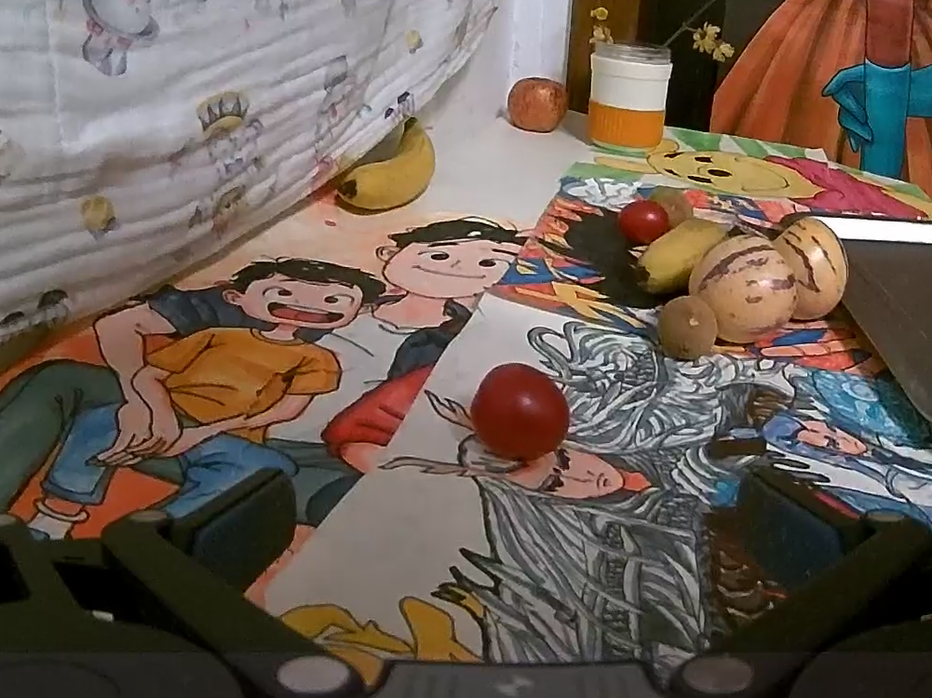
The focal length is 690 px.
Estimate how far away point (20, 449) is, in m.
0.18
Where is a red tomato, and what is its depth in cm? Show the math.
Location: (521, 420)
Opposite edges: (476, 393), (565, 434)
Span in the image = √((565 - 476)² + (434 - 393)²) = 98 px
Real span ≈ 3.2 cm
Depth = focal length · real span / span in the image = 690 · 3.2 / 98 = 22.5 cm
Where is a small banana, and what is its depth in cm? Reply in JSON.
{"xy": [672, 256], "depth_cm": 35.2}
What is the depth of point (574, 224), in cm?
45.9
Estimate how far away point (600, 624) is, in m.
0.16
